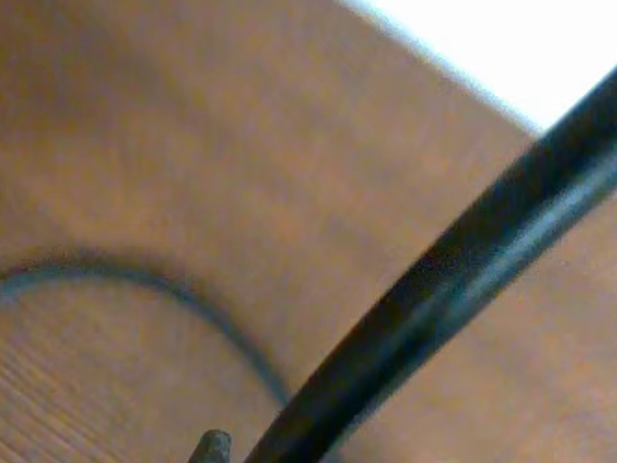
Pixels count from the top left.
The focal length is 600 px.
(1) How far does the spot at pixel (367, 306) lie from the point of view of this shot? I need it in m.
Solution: Approximately 0.214 meters
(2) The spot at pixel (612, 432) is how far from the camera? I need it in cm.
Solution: Approximately 21.9 centimeters
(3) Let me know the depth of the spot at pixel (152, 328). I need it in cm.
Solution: Approximately 19.7 centimeters
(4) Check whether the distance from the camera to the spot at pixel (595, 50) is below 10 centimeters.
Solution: No
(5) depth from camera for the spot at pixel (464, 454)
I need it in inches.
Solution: Approximately 8.1 inches
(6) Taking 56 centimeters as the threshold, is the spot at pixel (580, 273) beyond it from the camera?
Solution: No
